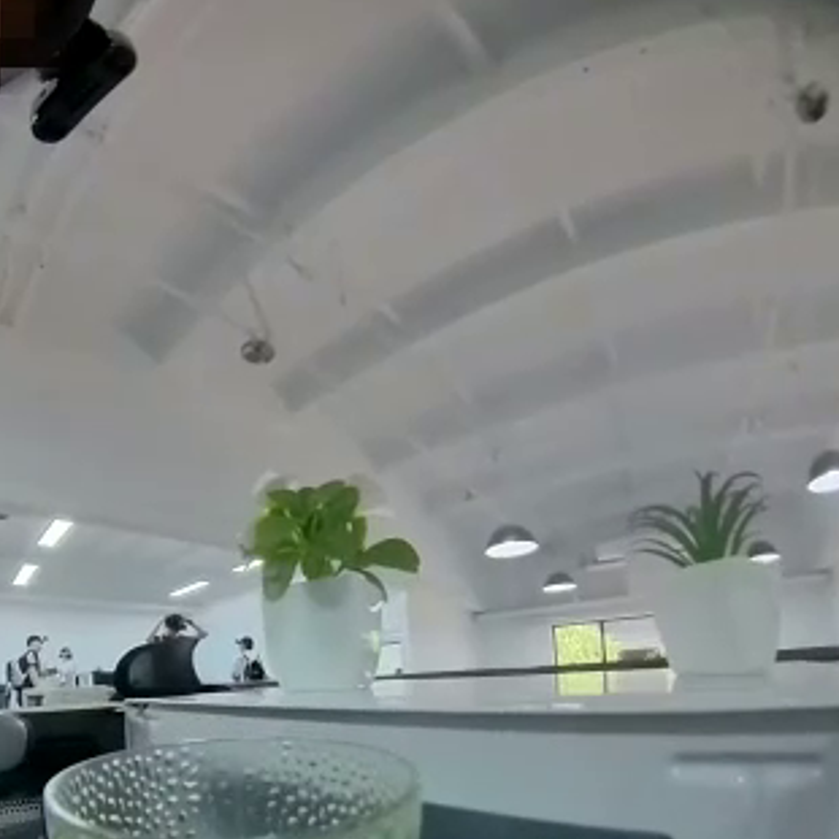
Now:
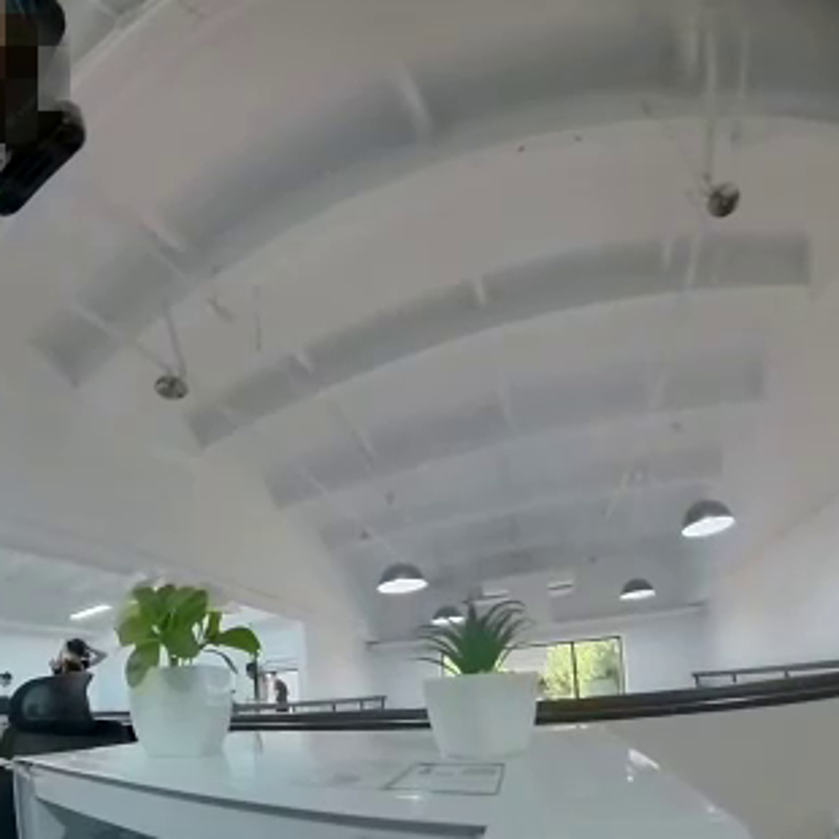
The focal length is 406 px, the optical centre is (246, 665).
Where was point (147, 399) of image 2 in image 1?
[233, 366]
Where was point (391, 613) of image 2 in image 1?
[498, 580]
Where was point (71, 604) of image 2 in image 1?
[170, 582]
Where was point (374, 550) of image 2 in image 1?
[480, 512]
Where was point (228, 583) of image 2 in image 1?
hidden
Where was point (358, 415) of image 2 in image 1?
[454, 367]
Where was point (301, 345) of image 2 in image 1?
[387, 297]
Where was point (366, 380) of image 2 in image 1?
[459, 329]
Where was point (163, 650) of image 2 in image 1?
[300, 566]
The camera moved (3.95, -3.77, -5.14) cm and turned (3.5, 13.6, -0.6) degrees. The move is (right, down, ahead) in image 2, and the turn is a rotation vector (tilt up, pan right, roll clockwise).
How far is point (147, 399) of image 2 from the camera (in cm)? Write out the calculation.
In image 1: (233, 366)
Lens distortion: too large to triangulate
Estimated depth ≈ 307.5 cm
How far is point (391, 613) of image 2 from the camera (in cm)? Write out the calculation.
In image 1: (498, 580)
Lens distortion: too large to triangulate
Estimated depth ≈ 566.8 cm
